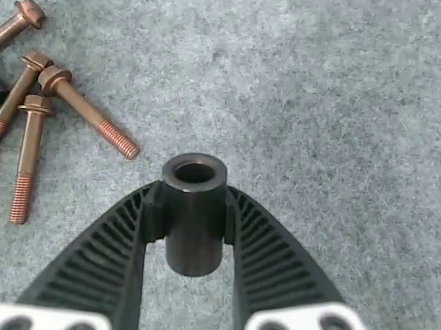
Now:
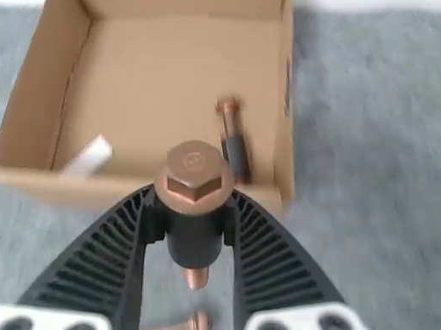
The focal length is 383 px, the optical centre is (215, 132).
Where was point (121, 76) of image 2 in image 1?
out of view
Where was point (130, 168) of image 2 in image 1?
out of view
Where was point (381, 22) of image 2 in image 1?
out of view
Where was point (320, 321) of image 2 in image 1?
on the gripper
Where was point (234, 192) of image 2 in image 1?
on the gripper
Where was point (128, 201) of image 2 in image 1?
on the gripper
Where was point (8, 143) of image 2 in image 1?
out of view
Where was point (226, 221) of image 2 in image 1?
on the gripper
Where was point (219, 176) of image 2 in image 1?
moved
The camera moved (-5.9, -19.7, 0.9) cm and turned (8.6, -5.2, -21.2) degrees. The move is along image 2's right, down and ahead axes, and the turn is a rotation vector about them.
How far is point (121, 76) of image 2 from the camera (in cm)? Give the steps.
Match in image 1: out of view, so can't triangulate
Depth ≈ 35.5 cm
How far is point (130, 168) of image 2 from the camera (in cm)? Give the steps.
Match in image 1: out of view, so can't triangulate
Depth ≈ 31.4 cm
